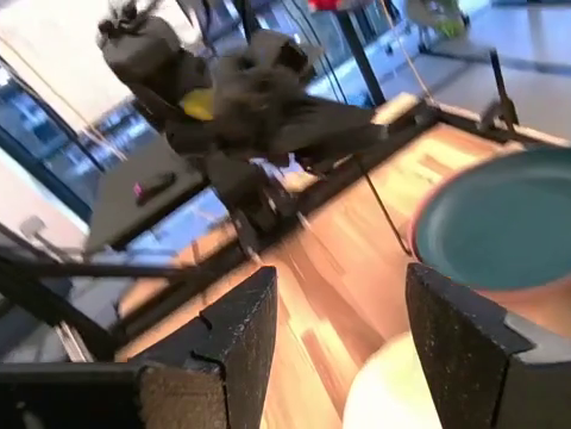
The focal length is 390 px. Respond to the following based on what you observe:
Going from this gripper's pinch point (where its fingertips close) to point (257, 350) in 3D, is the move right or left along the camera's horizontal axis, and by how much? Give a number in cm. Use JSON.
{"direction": "left", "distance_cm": 2.2}

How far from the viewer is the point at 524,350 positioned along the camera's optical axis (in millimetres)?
59

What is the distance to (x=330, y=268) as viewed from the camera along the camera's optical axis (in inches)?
22.90

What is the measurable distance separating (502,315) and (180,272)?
66.4 centimetres

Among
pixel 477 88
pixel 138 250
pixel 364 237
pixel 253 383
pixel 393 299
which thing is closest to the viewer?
pixel 253 383

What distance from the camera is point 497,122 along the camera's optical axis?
0.58 m

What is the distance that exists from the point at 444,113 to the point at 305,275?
1.286ft

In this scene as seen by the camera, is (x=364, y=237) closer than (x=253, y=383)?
No

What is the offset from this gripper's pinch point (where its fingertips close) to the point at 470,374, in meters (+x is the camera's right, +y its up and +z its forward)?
(0.018, -0.011, -0.039)

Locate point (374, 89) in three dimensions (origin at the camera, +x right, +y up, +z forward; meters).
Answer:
(0.636, 0.886, 2.731)

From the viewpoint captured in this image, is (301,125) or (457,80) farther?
(457,80)

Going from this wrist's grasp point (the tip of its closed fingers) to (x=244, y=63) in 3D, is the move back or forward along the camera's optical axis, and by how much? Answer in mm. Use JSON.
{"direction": "forward", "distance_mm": 192}

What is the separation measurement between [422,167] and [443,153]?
0.137 feet

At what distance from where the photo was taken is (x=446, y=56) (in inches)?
114.32

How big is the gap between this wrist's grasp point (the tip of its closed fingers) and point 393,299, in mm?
398

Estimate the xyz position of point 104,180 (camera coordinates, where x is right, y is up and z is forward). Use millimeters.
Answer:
(-630, 118, 1383)

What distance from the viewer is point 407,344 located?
0.41m

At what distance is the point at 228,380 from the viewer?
0.202ft

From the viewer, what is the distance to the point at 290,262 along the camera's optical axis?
25.19 inches

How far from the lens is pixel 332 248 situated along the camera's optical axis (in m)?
0.61

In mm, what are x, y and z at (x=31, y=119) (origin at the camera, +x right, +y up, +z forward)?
(-1978, 738, 3113)

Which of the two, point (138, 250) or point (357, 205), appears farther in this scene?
point (138, 250)

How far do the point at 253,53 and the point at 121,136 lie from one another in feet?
10.22

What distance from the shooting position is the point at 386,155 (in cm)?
71.4

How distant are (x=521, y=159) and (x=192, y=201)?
2.480 feet

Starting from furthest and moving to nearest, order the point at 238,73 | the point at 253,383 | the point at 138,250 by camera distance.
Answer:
1. the point at 138,250
2. the point at 238,73
3. the point at 253,383

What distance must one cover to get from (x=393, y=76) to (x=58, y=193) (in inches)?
117.78
